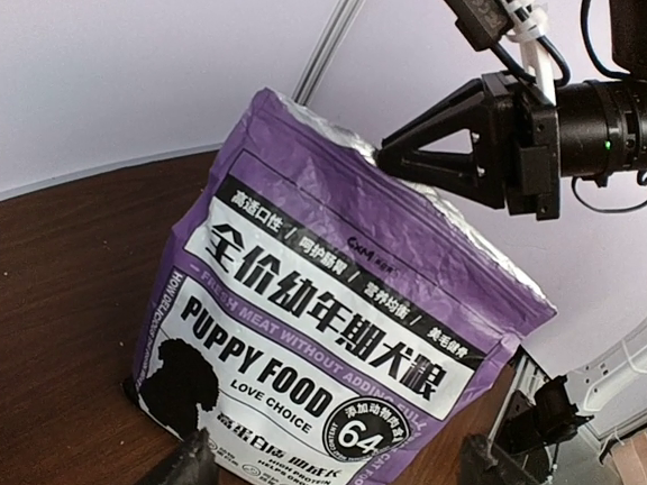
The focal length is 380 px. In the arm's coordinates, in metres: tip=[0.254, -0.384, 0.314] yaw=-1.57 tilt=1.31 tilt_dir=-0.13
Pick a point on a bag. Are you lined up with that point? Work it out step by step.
Bag: pixel (333, 313)
Where the gripper would land if it went straight down: below the picture
Gap right in the picture ≈ 0.037 m
Gap up in the picture ≈ 0.132 m
Picture right, in the arm's axes = (cos(yaw), sin(yaw)) = (cos(-1.57), sin(-1.57)) = (0.001, -1.000)
Picture up, in the arm's axes = (-sin(yaw), cos(yaw)) = (1.000, 0.001)
Move = gap right × picture right + gap up × picture up = 0.037 × (0.001, -1.000) + 0.132 × (1.000, 0.001) = (0.132, -0.037) m
Target = tip + move = (0.254, -0.384) + (0.132, -0.037) = (0.386, -0.421) m
Length of the move = √(0.132² + (-0.037)²) = 0.137 m
Lined up (within 0.02 m)? 0.137 ≥ 0.02, so no
